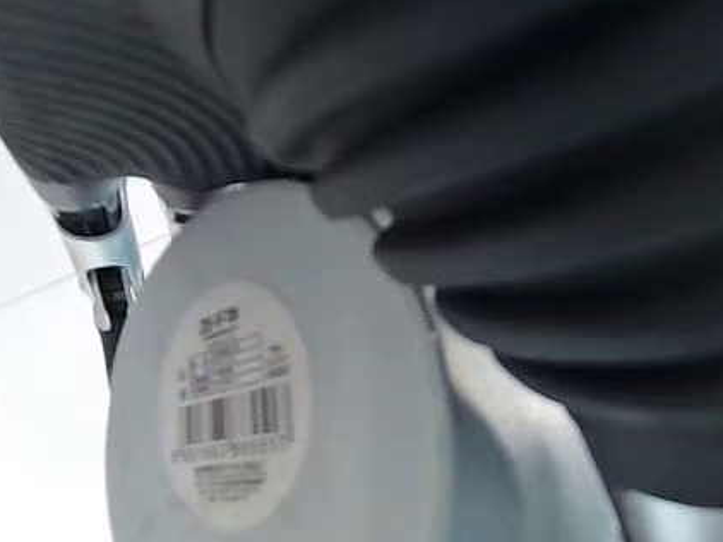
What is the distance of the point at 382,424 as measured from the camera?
68 mm

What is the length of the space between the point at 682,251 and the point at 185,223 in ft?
0.261

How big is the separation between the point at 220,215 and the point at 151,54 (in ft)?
0.099

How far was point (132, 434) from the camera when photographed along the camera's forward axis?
9.2 centimetres

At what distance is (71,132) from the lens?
0.090 m

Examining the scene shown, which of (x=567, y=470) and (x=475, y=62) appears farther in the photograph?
(x=567, y=470)

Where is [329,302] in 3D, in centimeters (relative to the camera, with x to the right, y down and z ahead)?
(-0.4, 0.5, 7.4)

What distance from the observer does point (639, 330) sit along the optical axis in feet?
0.188

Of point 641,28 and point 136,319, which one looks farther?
point 136,319

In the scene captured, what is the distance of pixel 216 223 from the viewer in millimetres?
88

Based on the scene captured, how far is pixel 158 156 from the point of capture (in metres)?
0.090

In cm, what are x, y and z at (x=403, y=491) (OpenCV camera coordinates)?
(0.6, 2.9, 6.6)

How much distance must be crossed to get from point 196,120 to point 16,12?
2.4 cm

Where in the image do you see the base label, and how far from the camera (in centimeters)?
(237, 400), 7.7 centimeters

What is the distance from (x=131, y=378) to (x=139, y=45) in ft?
0.193

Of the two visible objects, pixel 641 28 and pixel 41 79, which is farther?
pixel 41 79

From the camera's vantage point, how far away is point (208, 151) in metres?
0.081

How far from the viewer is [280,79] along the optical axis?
0.171 ft
